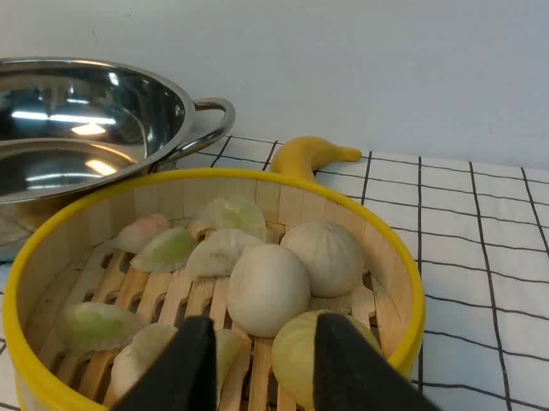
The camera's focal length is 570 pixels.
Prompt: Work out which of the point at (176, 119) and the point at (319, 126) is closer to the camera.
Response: point at (176, 119)

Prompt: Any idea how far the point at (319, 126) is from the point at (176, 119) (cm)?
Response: 17.3

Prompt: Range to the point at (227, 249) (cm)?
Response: 35.2

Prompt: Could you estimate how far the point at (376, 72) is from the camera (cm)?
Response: 55.2

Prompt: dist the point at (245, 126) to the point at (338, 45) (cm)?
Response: 12.6

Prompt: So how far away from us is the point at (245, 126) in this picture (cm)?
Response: 60.1

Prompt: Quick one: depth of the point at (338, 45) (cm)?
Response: 54.5

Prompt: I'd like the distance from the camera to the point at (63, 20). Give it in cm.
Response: 57.5

